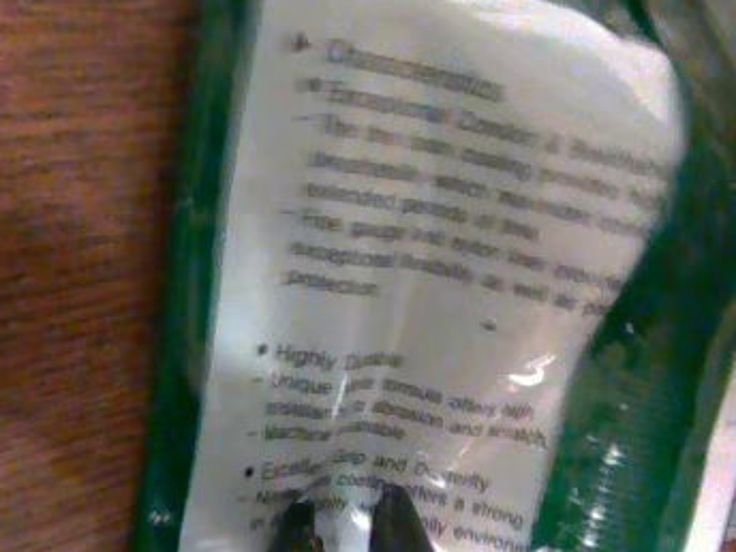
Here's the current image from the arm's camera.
- closer to camera (point (159, 508) vs point (636, 41)): point (159, 508)
- farther item, point (108, 69) vs point (553, 251): point (553, 251)
- camera distance difference point (563, 360) vs point (146, 300): 2.7 centimetres
